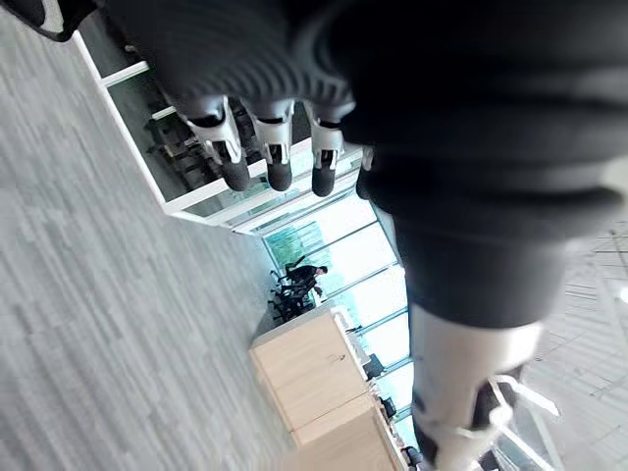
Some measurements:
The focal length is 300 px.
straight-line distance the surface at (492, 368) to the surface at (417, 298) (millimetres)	25
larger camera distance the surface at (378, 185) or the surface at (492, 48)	surface at (378, 185)
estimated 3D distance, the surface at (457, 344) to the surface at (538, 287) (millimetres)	24
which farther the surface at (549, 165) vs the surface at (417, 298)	surface at (417, 298)
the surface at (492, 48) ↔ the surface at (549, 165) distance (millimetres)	20
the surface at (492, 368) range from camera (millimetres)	73
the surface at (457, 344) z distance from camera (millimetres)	74
